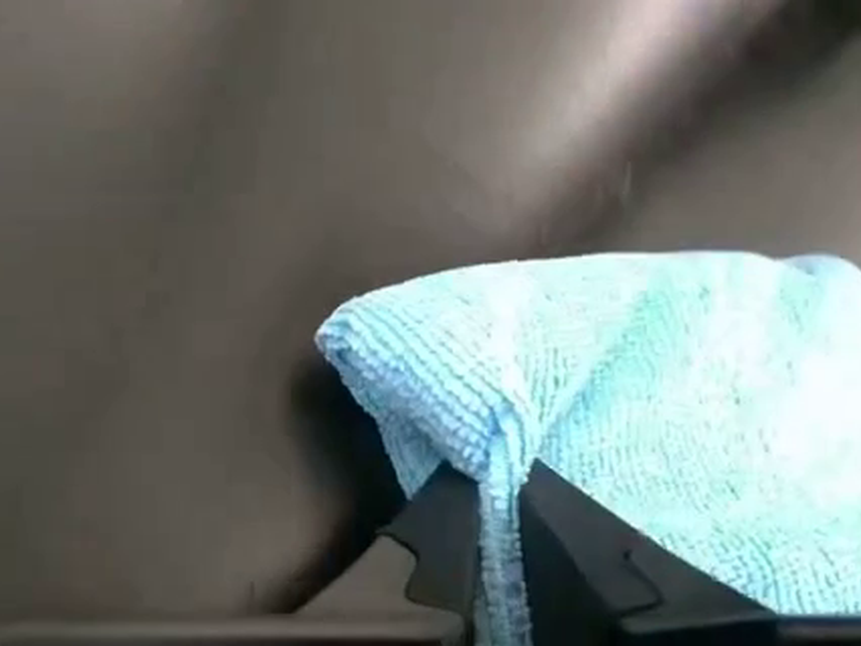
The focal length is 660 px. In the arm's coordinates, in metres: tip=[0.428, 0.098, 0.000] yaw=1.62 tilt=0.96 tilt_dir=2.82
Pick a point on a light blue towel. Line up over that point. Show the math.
Light blue towel: at (688, 374)
Spot straight below the gripper: (486, 477)
Error right in the picture ≈ 0.047 m
Error up in the picture ≈ 0.028 m
Picture right, in the arm's axes = (cos(yaw), sin(yaw)) = (cos(1.62), sin(1.62)) = (-0.049, 0.999)
Picture up, in the arm's axes = (-sin(yaw), cos(yaw)) = (-0.999, -0.049)
Move = error right × picture right + error up × picture up = 0.047 × (-0.049, 0.999) + 0.028 × (-0.999, -0.049) = (-0.030, 0.046) m
Goal = tip + move = (0.428, 0.098) + (-0.030, 0.046) = (0.398, 0.144) m
Length of the move = √((-0.030)² + 0.046²) = 0.055 m
Lined up before the move (within 0.02 m)? 0.055 ≥ 0.02, so no
